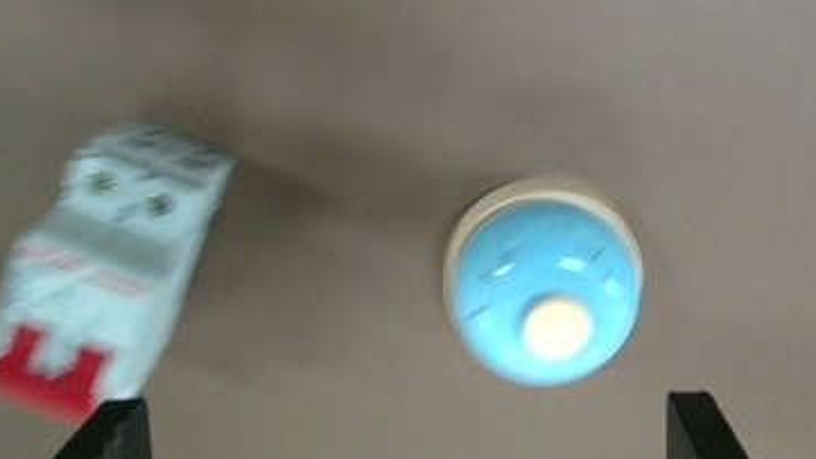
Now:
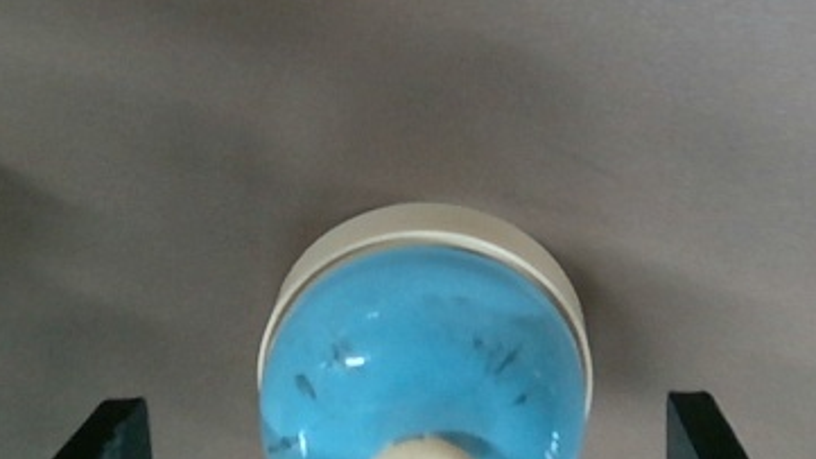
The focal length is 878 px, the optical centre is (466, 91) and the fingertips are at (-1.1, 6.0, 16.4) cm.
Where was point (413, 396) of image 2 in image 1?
[547, 277]
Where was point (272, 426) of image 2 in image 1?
[466, 304]
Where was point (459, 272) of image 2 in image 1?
[566, 212]
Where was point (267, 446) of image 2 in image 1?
[462, 318]
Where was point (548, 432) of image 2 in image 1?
[621, 294]
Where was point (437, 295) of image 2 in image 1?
[556, 224]
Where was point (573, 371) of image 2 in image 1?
[632, 263]
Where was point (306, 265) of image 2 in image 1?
[475, 215]
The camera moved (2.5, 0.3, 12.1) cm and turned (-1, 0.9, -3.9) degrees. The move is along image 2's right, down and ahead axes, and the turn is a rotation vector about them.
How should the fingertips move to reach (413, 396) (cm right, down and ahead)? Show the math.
Same point in image 1: (547, 277)
Lens distortion: small
Without the rotation = (547, 277) rotated by (1, -0.9, 3.9) degrees = (521, 265)
Shift in y = 265 - 396 = -131 px
Pixels from centre = 265 - 91 = 174 px
Depth = (focal length * move down - pixels from centre * move ahead) / shift = (878 * 0.3 - 174 * 12.1) / (-131) = (263.4 - 2105.4) / (-131) = -1842 / (-131) = 14.1 cm
Right of the camera = (x - centre x) * depth / focal length = (413 - 466) * 14.1 / 878 = -0.9 cm
Down from the camera = (y - centre y) * depth / focal length = (396 - 91) * 14.1 / 878 = 4.9 cm
From the fingertips = (right, down, depth) - fingertips = (-0.9, 4.9, 14.1) - (-1.1, 6.0, 16.4) = (0.2, -1.1, -2.3) cm
Would the fingertips close on that exact spot? maybe
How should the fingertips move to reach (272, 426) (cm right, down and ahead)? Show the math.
Same point in image 1: (466, 304)
Lens distortion: small
Without the rotation = (466, 304) rotated by (1, -0.9, 3.9) degrees = (438, 287)
Shift in x = 438 - 272 = 166 px
Pixels from centre = 438 - 466 = -28 px
Depth = (focal length * move right - pixels from centre * move ahead) / shift = (878 * 2.5 - (-28) * 12.1) / 166 = (2195 - (-338.8)) / 166 = 2533.8 / 166 = 15.3 cm
Right of the camera = (x - centre x) * depth / focal length = (272 - 466) * 15.3 / 878 = -3.4 cm
Down from the camera = (y - centre y) * depth / focal length = (426 - 91) * 15.3 / 878 = 5.8 cm
From the fingertips = (right, down, depth) - fingertips = (-3.4, 5.8, 15.3) - (-1.1, 6.0, 16.4) = (-2.3, -0.2, -1.1) cm
Would the fingertips close on that exact spot? maybe
